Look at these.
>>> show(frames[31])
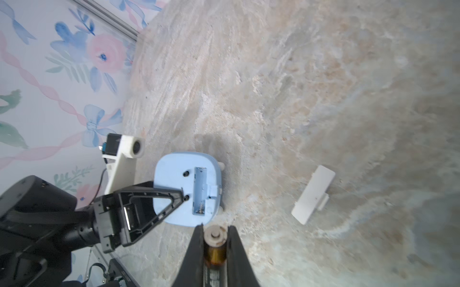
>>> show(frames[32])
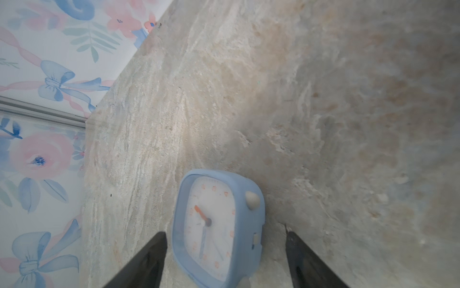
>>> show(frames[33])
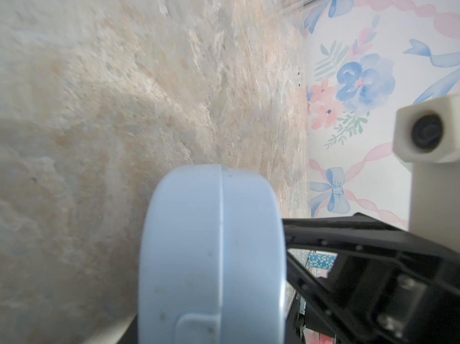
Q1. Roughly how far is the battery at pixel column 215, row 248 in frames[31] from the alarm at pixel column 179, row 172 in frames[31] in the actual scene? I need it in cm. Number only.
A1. 13.7

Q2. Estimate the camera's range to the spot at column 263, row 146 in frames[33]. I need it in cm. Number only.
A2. 26.1

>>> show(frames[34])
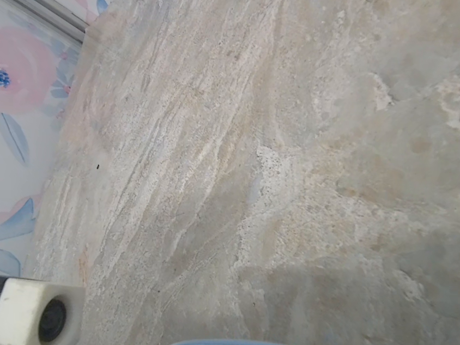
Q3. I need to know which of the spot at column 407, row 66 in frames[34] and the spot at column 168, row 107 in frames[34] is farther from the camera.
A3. spot at column 168, row 107 in frames[34]

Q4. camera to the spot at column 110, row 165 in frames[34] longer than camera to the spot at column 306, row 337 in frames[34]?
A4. yes

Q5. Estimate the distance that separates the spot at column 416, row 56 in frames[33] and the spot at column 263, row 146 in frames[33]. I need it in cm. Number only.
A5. 60.3

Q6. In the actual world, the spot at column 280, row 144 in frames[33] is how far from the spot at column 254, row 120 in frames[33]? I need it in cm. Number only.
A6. 11.0

